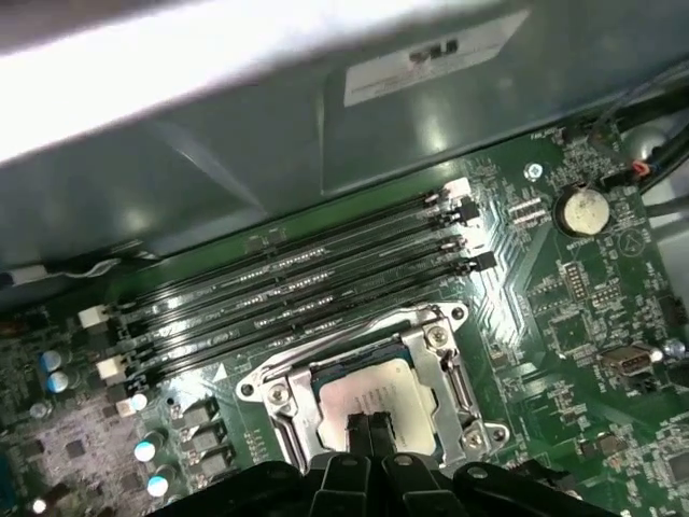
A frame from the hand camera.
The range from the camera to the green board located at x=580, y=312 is 19 centimetres.
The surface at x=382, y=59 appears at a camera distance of 7 centimetres.
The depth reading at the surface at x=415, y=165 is 17 centimetres.
